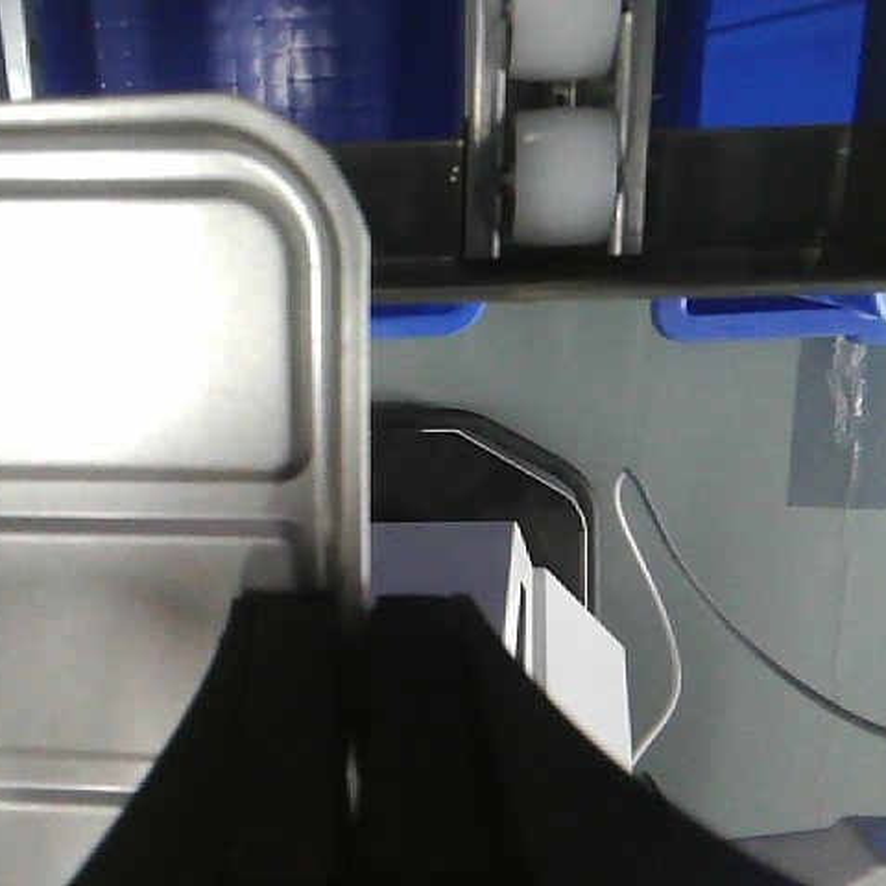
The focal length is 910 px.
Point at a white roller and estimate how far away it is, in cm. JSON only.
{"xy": [569, 146], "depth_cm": 20.3}
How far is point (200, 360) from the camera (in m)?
0.12
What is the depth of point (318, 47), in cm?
64.7
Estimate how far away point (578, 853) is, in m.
0.07
